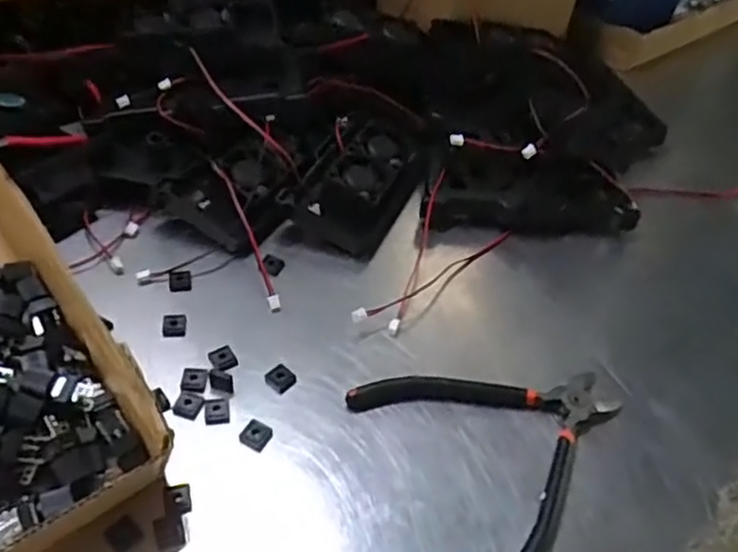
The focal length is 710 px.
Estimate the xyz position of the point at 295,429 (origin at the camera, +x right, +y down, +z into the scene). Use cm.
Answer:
(-3.9, 8.3, 37.9)

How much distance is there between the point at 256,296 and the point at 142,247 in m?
0.09

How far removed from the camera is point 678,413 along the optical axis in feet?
1.35

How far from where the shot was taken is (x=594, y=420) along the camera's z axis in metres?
0.39

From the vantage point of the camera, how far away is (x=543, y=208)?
509mm

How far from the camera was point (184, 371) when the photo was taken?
0.39m

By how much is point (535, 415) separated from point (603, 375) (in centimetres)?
5.3

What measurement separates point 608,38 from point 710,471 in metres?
0.45

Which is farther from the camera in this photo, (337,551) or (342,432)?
(342,432)

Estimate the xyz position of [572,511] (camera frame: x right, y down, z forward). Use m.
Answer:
(0.104, 0.120, 0.360)

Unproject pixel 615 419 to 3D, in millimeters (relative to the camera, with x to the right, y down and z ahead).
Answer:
(139, 81, 397)

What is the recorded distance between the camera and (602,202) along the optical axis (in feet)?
1.67

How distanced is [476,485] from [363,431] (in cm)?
6.5

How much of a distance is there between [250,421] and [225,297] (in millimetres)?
90

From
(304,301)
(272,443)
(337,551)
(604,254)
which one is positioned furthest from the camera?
(604,254)

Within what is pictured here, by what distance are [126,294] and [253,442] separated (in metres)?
0.13

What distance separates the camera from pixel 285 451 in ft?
1.22

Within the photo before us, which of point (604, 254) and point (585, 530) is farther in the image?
point (604, 254)

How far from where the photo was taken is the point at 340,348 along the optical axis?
420mm

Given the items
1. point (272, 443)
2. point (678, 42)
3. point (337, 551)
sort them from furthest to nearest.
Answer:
point (678, 42), point (272, 443), point (337, 551)

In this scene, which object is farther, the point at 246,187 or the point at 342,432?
the point at 246,187

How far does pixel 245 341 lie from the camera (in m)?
0.41

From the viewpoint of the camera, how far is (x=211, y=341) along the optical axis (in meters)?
0.41
